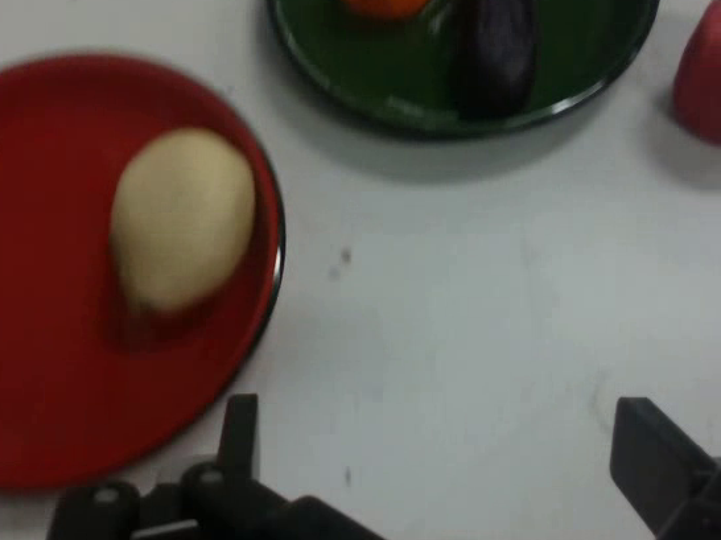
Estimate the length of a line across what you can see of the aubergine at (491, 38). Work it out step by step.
Physical size ≈ 4.0 cm
Endpoints: (462, 38), (538, 38)
Apparent size = 538 - 462 = 76 px
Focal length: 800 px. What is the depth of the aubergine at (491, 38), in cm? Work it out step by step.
Distance = focal length * physical size / apparent size = 800 * 4.0 / 76 = 42.1 cm
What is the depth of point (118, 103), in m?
0.476
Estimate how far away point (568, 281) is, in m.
0.419
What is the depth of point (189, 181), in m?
0.394
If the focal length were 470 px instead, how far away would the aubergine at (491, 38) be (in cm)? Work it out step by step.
Distance = focal length * physical size / apparent size = 470 * 4.0 / 76 = 24.7 cm
